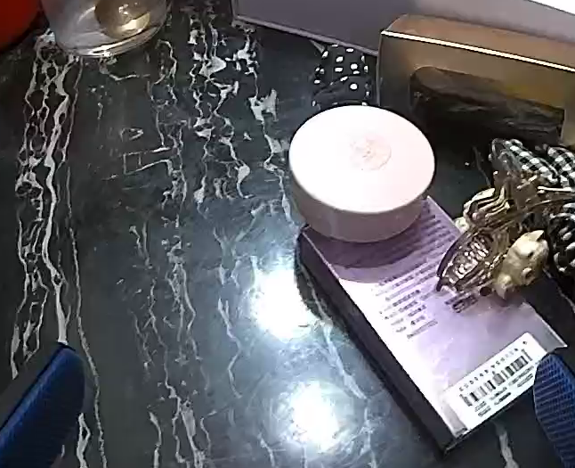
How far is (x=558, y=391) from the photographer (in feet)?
0.322

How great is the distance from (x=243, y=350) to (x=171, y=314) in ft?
0.098

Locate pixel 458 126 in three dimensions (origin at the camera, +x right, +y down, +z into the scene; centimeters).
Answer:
(7.7, -4.8, 23.4)

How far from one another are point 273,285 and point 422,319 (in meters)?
0.056

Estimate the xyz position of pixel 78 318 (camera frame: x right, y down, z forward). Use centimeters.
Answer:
(-7.6, 3.2, 18.8)

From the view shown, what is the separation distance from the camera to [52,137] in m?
0.252

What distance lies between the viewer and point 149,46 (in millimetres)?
302

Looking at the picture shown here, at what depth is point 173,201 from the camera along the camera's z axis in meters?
0.223

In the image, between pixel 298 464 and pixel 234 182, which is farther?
pixel 234 182

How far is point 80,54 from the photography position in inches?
11.39

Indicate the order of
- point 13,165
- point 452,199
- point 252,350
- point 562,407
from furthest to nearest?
point 13,165 → point 452,199 → point 252,350 → point 562,407

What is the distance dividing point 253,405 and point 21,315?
0.309ft

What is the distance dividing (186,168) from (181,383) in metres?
0.101

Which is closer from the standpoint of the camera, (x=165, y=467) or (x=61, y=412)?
(x=61, y=412)

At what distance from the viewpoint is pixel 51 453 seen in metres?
0.095

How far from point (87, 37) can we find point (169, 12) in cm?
6.9

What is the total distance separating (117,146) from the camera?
245 millimetres

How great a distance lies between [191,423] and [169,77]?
0.615 ft

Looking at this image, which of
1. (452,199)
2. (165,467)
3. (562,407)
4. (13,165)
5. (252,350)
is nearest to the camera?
(562,407)

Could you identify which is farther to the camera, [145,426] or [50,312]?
[50,312]

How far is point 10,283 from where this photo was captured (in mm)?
197

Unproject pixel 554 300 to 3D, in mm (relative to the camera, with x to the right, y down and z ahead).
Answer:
(99, 26, 186)

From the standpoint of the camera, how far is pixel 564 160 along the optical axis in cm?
20.1
